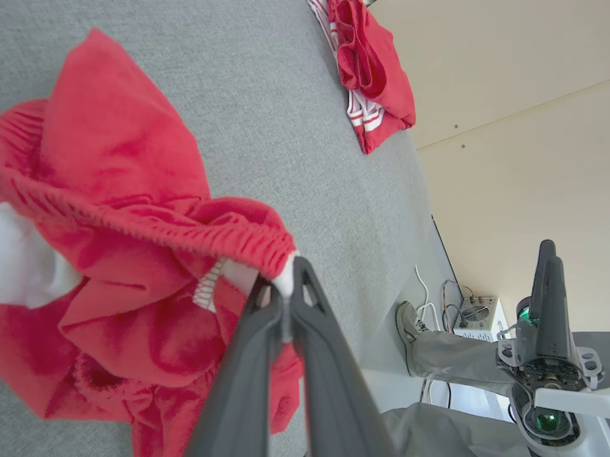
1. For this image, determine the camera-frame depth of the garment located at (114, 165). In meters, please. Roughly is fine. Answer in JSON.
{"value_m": 0.10}
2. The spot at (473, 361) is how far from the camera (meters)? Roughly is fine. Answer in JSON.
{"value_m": 0.93}
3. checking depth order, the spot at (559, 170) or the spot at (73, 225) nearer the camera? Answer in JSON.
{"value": "spot at (73, 225)"}
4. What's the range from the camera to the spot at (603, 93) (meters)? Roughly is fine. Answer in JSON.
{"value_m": 1.02}
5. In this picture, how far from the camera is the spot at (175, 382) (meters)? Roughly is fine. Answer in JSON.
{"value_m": 0.10}
